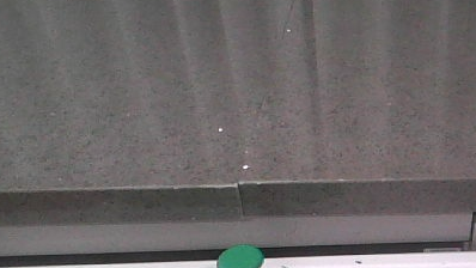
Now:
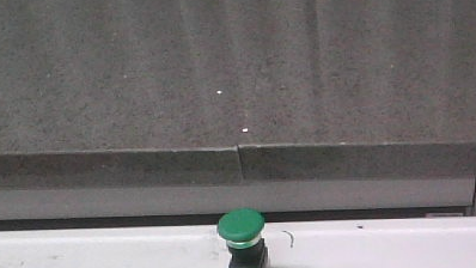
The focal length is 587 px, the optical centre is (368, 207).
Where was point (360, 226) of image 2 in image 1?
[359, 261]
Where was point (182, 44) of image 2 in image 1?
[184, 83]
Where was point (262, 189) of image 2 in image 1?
[262, 225]
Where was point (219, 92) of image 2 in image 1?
[220, 130]
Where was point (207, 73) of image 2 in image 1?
[208, 111]
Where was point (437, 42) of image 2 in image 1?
[433, 80]
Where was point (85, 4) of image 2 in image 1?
[90, 43]
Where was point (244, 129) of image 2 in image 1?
[245, 166]
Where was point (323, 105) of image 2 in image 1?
[322, 142]
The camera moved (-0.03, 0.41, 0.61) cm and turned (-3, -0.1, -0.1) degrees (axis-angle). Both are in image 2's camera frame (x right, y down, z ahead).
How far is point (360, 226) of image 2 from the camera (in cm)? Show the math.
Same point in image 1: (359, 261)
Lens distortion: small
With the camera's turn undone = (359, 261) rotated by (3, 0.1, 0.1) degrees = (360, 230)
Parallax in y = 230 - 226 = 4 px, too small to triangulate
Depth: about 59.4 cm
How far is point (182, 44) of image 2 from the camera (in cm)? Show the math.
Same point in image 1: (184, 83)
Lens distortion: small
With the camera's turn undone = (184, 83) rotated by (3, 0.1, 0.1) degrees = (183, 50)
Parallax in y = 50 - 44 = 6 px, too small to triangulate
Depth: about 73.0 cm
